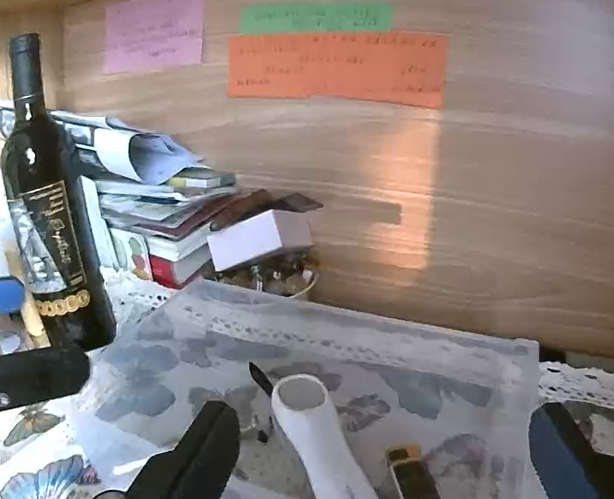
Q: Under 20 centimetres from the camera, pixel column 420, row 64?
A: No
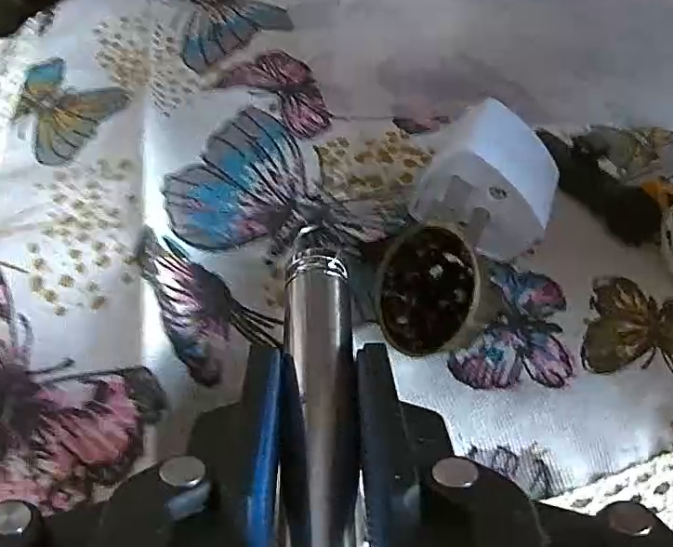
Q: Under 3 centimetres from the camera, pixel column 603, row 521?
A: No
